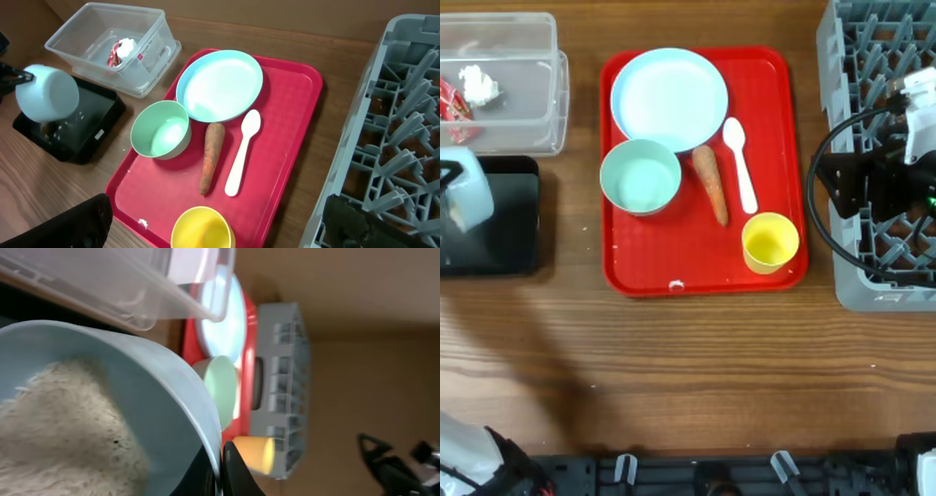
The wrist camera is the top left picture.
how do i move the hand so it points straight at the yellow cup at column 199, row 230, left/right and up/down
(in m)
0.026 meters left, 0.191 meters down
